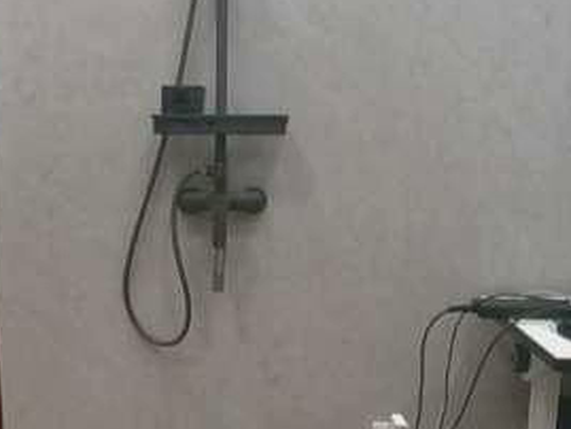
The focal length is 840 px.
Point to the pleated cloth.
I can't tell, because I don't see any pleated cloth.

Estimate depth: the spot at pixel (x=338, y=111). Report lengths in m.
The depth is 1.85 meters.

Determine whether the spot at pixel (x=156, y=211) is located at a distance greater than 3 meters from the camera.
no

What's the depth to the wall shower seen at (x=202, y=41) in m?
Depth: 1.83 meters.

